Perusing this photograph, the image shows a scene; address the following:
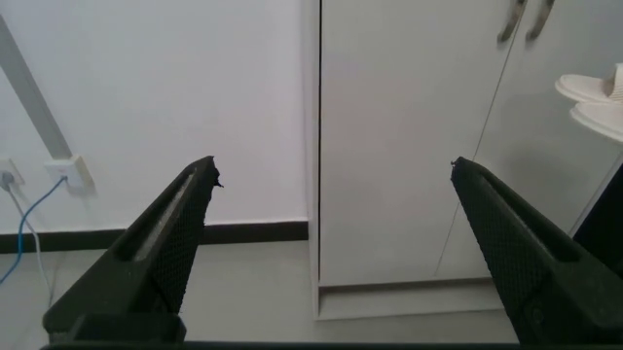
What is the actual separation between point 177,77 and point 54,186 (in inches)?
16.80

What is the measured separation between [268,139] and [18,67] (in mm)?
510

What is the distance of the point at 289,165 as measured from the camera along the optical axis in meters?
0.789

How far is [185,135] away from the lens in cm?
73.2

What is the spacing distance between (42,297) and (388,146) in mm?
909

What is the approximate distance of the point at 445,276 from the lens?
682 millimetres

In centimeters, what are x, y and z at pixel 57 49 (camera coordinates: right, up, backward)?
(-49.5, 25.5, -62.3)

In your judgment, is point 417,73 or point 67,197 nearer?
point 417,73

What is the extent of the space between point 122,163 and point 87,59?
23.8 cm

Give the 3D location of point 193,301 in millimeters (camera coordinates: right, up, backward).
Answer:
(-282, -302, -771)

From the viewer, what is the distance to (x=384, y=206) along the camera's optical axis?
545 millimetres

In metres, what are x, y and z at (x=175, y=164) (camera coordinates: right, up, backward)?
(-0.320, 0.032, -0.762)

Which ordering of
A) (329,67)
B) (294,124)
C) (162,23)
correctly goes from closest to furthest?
(329,67), (162,23), (294,124)

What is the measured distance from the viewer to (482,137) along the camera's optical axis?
18.85 inches

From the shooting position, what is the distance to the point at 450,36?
1.297ft

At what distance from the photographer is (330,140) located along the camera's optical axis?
460mm

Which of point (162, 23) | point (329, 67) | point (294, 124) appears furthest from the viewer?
point (294, 124)

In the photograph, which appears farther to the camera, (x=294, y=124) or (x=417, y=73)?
(x=294, y=124)

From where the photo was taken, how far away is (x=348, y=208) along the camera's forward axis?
0.540 meters

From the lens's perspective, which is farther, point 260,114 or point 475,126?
point 260,114

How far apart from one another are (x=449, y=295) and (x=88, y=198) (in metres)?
0.936

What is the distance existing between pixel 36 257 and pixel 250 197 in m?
0.626

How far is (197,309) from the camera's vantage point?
0.759m
